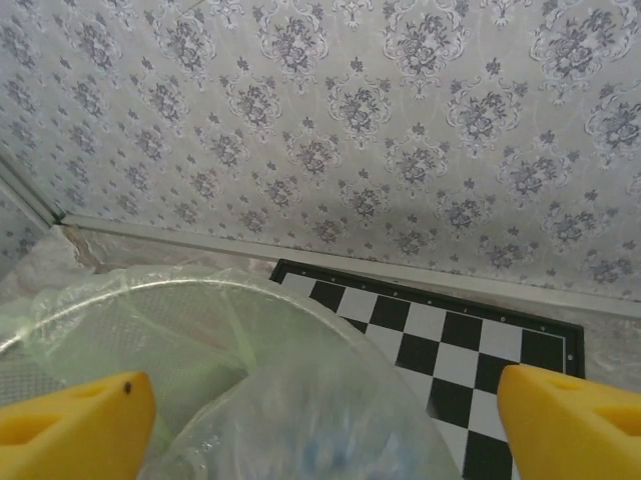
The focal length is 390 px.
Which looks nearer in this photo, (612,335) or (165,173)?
(612,335)

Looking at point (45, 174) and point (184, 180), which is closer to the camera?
point (184, 180)

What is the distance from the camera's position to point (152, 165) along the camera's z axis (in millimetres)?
549

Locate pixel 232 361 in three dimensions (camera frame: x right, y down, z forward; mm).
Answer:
(-60, 82, 263)

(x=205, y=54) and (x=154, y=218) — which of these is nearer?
(x=205, y=54)

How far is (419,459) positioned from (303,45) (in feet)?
1.108

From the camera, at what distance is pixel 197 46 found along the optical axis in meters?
0.386

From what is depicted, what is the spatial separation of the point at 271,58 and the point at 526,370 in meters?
0.365

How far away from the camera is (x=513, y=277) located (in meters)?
0.512

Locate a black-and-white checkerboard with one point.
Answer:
[431,330]

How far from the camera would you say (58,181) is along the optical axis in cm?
65.7

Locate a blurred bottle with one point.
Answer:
(331, 425)

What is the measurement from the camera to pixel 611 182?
0.370m

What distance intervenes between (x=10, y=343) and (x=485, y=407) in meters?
0.375

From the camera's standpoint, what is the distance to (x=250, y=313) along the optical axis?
21.2cm

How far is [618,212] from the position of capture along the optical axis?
1.287 feet

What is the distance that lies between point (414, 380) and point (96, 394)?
1.199 ft

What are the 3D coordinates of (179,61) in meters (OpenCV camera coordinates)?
(-0.148, -0.187, 0.406)

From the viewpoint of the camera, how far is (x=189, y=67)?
16.04 inches
